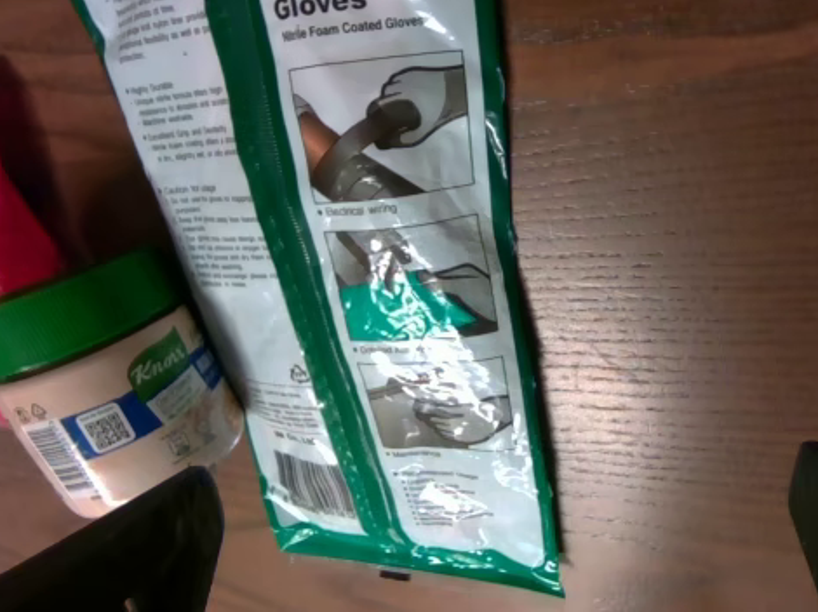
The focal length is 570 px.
[INFO] sideways move to the jar: 13cm to the left
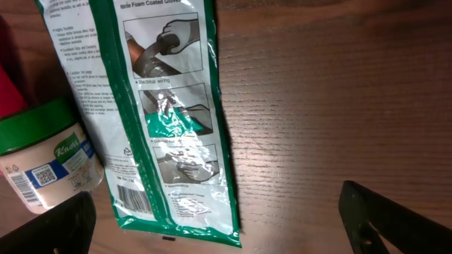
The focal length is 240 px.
[INFO] sideways move to the jar: 13cm to the left
